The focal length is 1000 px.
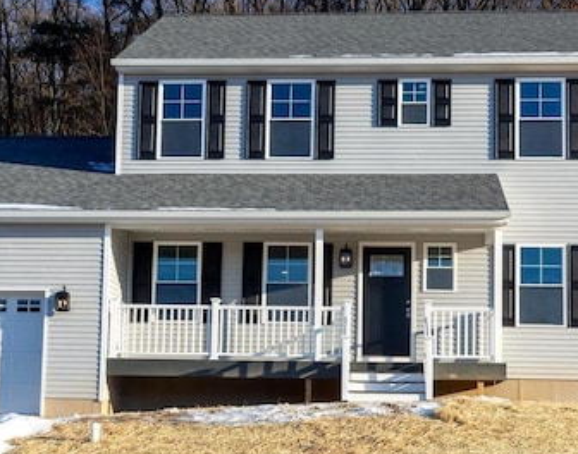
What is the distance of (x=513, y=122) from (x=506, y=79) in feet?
2.26

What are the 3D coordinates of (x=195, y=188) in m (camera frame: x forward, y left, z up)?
(15.41, 1.44, 0.59)

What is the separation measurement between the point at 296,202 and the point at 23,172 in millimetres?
4717

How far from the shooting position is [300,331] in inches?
569

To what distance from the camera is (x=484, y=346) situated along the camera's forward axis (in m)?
14.6

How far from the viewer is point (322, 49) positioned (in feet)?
54.7

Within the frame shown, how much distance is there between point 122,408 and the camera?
15.2m

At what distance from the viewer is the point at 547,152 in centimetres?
1593

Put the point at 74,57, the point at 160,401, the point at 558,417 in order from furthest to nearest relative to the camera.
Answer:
1. the point at 74,57
2. the point at 160,401
3. the point at 558,417

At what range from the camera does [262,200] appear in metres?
15.0

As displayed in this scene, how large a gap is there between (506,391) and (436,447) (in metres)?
5.08

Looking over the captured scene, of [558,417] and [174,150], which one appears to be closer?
[558,417]

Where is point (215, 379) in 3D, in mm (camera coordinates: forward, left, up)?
(15101, 1109, -2315)

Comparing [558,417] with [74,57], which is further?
[74,57]

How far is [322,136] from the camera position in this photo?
16191 mm

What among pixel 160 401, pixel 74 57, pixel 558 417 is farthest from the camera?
pixel 74 57

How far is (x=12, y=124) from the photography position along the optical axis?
29.9m

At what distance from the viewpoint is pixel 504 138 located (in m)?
16.0

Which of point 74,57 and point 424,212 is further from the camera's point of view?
point 74,57

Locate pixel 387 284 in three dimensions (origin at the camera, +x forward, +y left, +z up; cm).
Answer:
(1568, -153, -90)

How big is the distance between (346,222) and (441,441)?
4.57m

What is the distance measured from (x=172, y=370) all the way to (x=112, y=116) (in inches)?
609

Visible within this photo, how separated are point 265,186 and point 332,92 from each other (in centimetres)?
200
